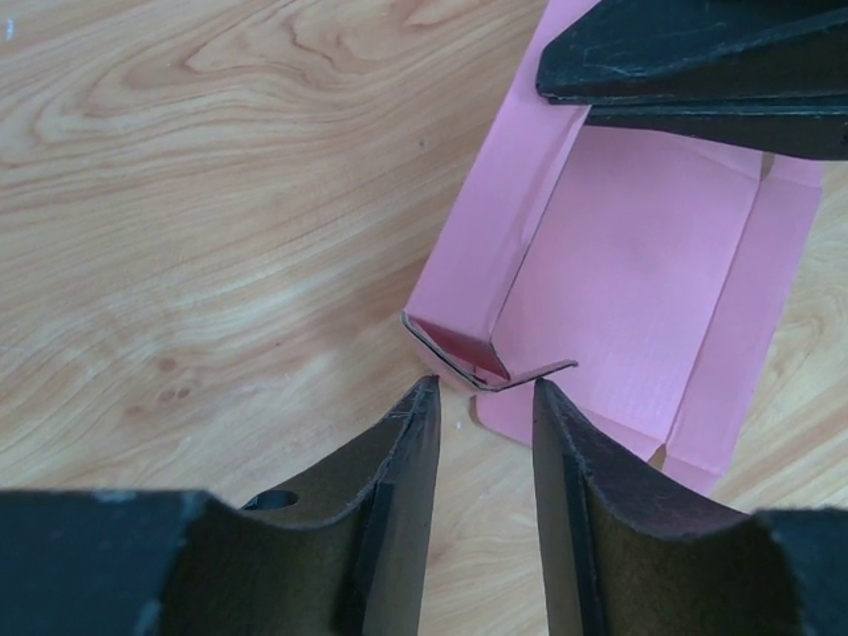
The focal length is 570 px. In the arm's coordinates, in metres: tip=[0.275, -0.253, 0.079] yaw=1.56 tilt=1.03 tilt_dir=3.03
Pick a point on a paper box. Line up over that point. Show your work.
Paper box: at (614, 259)
Where the gripper would land: (455, 393)
Offset right in the image ≈ 0.064 m
Offset up in the image ≈ 0.055 m
Image right, in the arm's axes = (cos(yaw), sin(yaw)) = (cos(1.56), sin(1.56)) = (0.011, 1.000)
Image up, in the arm's axes = (-sin(yaw), cos(yaw)) = (-1.000, 0.011)
Move = offset right × image right + offset up × image up = 0.064 × (0.011, 1.000) + 0.055 × (-1.000, 0.011) = (-0.054, 0.065) m
Goal = tip + move = (0.275, -0.253) + (-0.054, 0.065) = (0.221, -0.188) m
Distance to move = √((-0.054)² + 0.065²) = 0.085 m
Lined up to begin with (within 0.02 m)? 0.085 ≥ 0.02, so no
